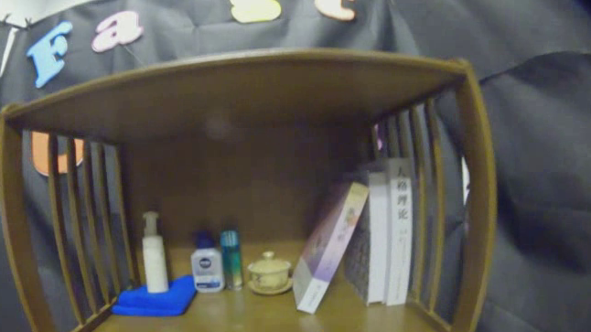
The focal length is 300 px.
1. Report the depth value at the white pump bottle at [155, 252]. Measure in inches. Round it.
From the viewpoint of this photo, the white pump bottle at [155, 252] is 19 inches away.
2. Checking: how far is the top shelf at [236, 81] from my camera right now? Measure in inches. Round it.
The camera is separated from the top shelf at [236, 81] by 12 inches.
3. Of the two, point [105, 31] and the blue cloth at [155, 299], which one is farther back?
Of the pair point [105, 31] and the blue cloth at [155, 299], the one farther out is point [105, 31].
4. Which one is closer to the lens, point [259, 150] or the lidded cup at [269, 273], in this image?
From the camera's viewpoint, the closer of point [259, 150] and the lidded cup at [269, 273] is the lidded cup at [269, 273].
